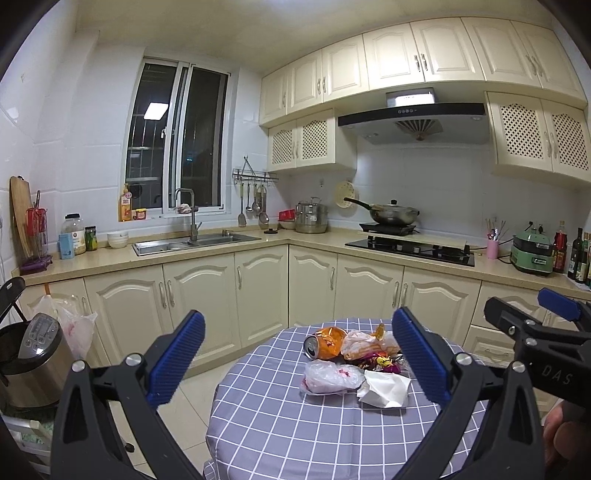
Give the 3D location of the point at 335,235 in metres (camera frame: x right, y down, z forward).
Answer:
(0.307, -0.036, 1.751)

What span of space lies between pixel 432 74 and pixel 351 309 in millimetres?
1474

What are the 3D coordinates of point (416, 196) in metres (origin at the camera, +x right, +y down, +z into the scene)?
(0.860, -0.319, 1.447)

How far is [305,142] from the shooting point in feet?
5.671

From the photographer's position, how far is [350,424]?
0.853ft

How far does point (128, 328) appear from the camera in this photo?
2.749ft

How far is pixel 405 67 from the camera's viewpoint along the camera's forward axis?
94.6 centimetres

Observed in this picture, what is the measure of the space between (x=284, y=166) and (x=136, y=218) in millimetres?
1282

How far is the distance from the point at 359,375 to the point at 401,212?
1136 millimetres

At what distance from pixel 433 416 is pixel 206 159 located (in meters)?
2.022

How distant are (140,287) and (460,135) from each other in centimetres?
202.4

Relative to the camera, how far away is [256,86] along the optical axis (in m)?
1.835

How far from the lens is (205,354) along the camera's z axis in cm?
117.8

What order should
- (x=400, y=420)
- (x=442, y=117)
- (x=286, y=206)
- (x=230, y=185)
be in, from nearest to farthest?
1. (x=400, y=420)
2. (x=442, y=117)
3. (x=230, y=185)
4. (x=286, y=206)

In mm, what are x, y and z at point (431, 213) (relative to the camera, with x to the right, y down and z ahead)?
(943, -188, 1384)

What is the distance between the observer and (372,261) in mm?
1152

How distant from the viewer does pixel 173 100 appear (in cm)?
139.8

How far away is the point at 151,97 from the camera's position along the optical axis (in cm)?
127.3

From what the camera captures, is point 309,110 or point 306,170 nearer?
point 309,110

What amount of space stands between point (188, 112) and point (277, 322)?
183.0 centimetres

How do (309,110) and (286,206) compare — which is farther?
(286,206)

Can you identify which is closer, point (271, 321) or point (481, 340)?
point (481, 340)

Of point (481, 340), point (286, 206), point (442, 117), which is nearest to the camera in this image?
point (481, 340)
